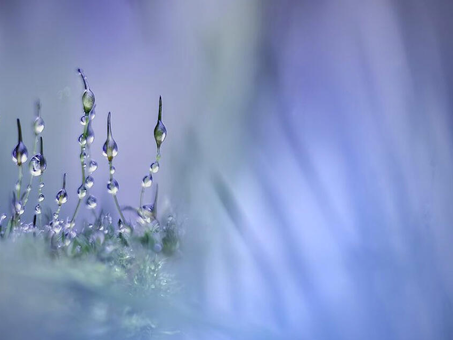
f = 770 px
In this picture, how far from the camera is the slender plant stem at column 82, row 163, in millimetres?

roughly 82 mm

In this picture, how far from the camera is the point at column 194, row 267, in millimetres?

roughly 84 mm

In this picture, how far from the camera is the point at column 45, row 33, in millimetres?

roughly 82 mm

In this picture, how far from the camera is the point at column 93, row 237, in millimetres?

roughly 82 mm

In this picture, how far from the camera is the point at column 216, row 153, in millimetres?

roughly 86 mm

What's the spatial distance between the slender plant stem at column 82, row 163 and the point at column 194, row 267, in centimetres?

roughly 1.7 cm

